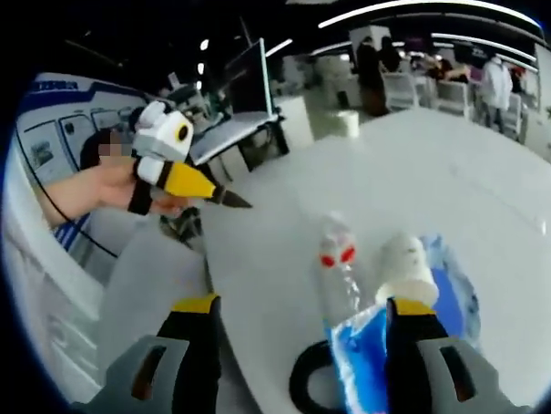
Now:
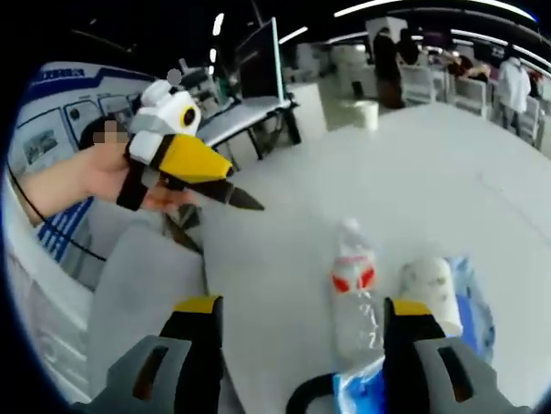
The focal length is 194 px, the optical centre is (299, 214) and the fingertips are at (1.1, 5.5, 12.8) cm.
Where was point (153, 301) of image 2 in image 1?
[159, 291]
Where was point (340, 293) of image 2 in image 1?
[327, 274]
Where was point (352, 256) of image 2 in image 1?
[336, 243]
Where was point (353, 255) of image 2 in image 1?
[338, 242]
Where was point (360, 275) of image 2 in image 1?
[344, 257]
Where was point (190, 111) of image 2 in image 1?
[184, 128]
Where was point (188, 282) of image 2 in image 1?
[191, 272]
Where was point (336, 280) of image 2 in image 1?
[323, 263]
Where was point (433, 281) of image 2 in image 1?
[406, 251]
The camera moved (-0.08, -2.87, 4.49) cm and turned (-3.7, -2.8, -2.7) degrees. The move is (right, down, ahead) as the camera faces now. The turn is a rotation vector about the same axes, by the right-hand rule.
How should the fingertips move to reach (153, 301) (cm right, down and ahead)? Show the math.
Same point in image 1: (159, 291)
Lens distortion: too large to triangulate
Depth ≈ 20.9 cm
Right of the camera ≈ -22.4 cm
Down from the camera ≈ 13.3 cm
From the fingertips = (right, down, depth) - fingertips = (-22.4, 13.3, 20.9) - (1.1, 5.5, 12.8) = (-23.5, 7.8, 8.1) cm
If I closed now, would that point be between the fingertips? no
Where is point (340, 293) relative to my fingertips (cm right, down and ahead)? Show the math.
Same point in image 1: (327, 274)
Lens distortion: too large to triangulate
Depth ≈ 17.9 cm
Right of the camera ≈ 4.0 cm
Down from the camera ≈ 7.9 cm
From the fingertips = (right, down, depth) - fingertips = (4.0, 7.9, 17.9) - (1.1, 5.5, 12.8) = (2.9, 2.4, 5.1) cm
If I closed now, would that point be between the fingertips? no
